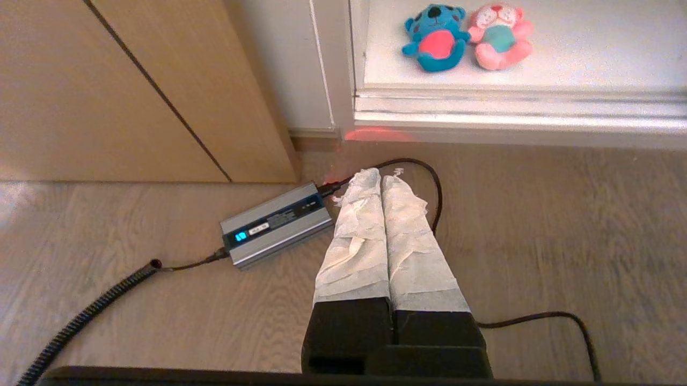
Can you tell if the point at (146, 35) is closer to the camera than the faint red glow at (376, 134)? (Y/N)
Y
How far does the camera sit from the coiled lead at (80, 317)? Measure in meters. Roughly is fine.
Approximately 0.73 meters.
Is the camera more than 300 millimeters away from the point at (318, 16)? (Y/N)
Y
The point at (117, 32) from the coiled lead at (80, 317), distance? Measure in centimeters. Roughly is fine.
Just about 61 centimeters.
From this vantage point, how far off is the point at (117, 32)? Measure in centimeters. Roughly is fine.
Its depth is about 45 centimeters.
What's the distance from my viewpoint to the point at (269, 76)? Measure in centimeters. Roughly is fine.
I'd estimate 68 centimeters.
